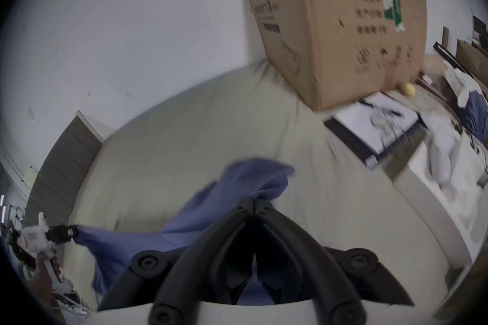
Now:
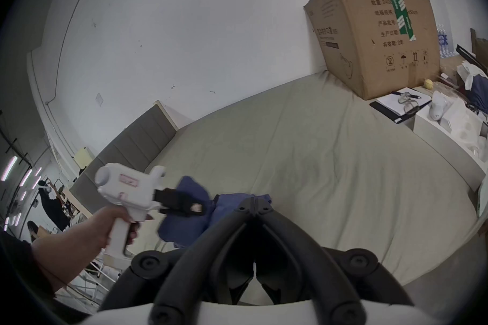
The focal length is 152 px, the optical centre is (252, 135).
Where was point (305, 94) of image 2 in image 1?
[230, 98]
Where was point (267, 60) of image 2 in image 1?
[190, 51]
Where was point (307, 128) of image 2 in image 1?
[220, 168]
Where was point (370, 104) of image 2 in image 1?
[325, 123]
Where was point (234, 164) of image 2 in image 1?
[134, 220]
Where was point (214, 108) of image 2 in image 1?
[134, 113]
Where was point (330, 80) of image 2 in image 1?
[268, 75]
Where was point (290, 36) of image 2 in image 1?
[220, 18]
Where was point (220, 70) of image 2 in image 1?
[134, 68]
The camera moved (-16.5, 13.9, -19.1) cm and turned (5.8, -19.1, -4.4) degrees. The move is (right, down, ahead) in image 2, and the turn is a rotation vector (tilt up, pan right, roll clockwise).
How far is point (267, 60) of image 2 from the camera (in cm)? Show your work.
In image 1: (190, 51)
Lens distortion: too large to triangulate
Depth by eye ~ 104.5 cm
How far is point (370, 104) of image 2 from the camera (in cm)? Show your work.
In image 1: (325, 123)
Lens distortion: too large to triangulate
Depth by eye ~ 46.6 cm
